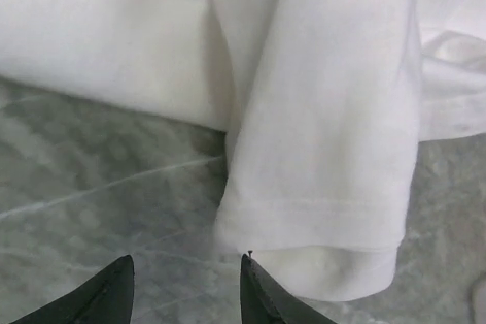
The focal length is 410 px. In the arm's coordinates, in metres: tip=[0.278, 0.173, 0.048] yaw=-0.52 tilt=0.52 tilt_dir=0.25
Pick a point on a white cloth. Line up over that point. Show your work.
White cloth: pixel (327, 71)
Going straight down, the gripper lands at: (155, 218)
Error right in the image ~ 0.041 m
Error up in the image ~ 0.069 m
Image right, in the arm's axes = (cos(yaw), sin(yaw)) = (cos(-0.52), sin(-0.52)) = (0.868, -0.497)
Image up, in the arm's axes = (-sin(yaw), cos(yaw)) = (0.497, 0.868)
Move = error right * image right + error up * image up = 0.041 * (0.868, -0.497) + 0.069 * (0.497, 0.868) = (0.070, 0.040) m
Goal = tip + move = (0.278, 0.173) + (0.070, 0.040) = (0.348, 0.213) m
Distance to move = sqrt(0.070**2 + 0.040**2) = 0.081 m
Lined up already (within 0.02 m)? 0.081 >= 0.02, so no
